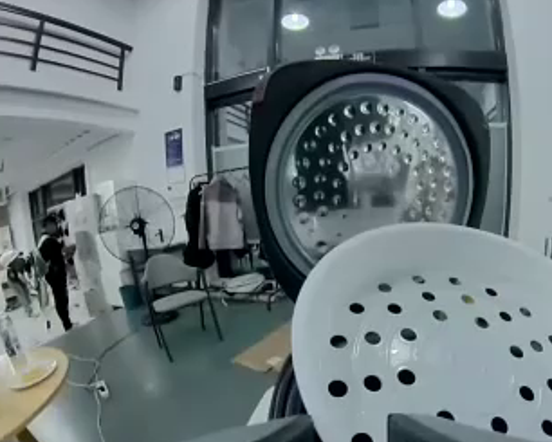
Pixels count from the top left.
(1) Point (531,204) or point (305,65): which one is farther away from the camera?
[A] point (305,65)
[B] point (531,204)
Solution: B
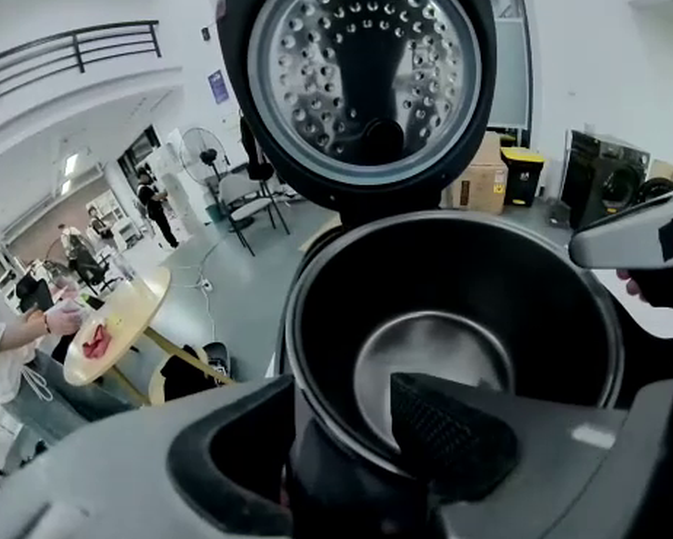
(2) Point (178,290) or point (233,357): which one is farther away from the camera?
[A] point (178,290)
[B] point (233,357)
Solution: A
